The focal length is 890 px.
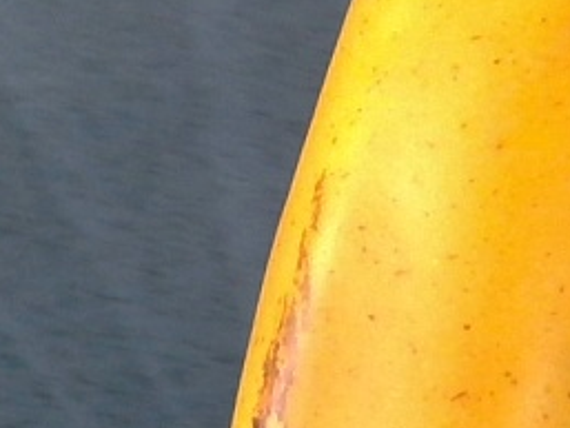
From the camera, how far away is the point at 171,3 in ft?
1.320

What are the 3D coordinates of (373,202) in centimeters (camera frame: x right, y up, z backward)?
(0.7, 0.1, -7.3)

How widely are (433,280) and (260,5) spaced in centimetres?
34.2

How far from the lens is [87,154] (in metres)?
0.361

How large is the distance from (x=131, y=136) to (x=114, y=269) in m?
0.061

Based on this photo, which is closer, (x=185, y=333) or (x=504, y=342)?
(x=504, y=342)

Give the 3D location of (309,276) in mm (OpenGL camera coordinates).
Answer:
(2, -5, -74)

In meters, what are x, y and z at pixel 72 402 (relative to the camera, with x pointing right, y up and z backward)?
(-0.073, -0.065, -0.302)

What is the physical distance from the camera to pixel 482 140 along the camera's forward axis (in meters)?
0.072

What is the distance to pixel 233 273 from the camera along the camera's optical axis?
0.326m

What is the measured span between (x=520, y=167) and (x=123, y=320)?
0.263 meters

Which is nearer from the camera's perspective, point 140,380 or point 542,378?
point 542,378

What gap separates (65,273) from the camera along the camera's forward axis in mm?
331

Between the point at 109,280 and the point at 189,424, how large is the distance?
0.066 m

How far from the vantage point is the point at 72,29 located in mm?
398

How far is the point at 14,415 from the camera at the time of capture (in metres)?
0.301

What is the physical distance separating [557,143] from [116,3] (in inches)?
14.06

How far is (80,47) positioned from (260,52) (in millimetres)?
76

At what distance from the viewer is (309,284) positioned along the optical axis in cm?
7.4

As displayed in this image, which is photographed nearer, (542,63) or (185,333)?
(542,63)

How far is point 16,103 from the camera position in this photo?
0.378 meters
